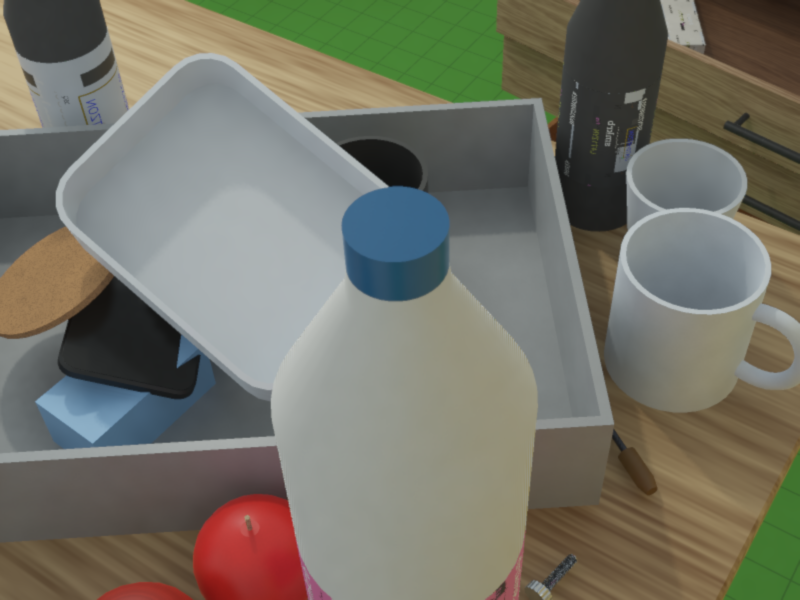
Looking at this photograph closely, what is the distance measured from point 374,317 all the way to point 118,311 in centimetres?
35.3

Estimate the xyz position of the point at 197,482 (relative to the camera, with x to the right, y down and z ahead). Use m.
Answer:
(-0.103, 0.093, 0.561)

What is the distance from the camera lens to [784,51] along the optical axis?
1.442 metres

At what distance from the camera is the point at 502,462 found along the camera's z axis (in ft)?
1.115

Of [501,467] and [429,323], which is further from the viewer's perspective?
[501,467]

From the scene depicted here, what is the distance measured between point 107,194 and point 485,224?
0.837 feet

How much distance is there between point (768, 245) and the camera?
0.724 meters

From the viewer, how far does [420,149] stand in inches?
28.95

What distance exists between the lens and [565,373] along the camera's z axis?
0.649 meters

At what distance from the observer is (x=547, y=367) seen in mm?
658

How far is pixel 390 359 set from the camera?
316 mm

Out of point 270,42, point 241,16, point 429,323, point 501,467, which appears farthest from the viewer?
point 241,16

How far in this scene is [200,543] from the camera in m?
0.536

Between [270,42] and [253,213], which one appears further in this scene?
[270,42]

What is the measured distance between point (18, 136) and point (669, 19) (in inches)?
38.37

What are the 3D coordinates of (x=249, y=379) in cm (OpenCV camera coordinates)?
(-7.7, 4.1, 56.0)

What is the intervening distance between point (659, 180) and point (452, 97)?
127.9 centimetres
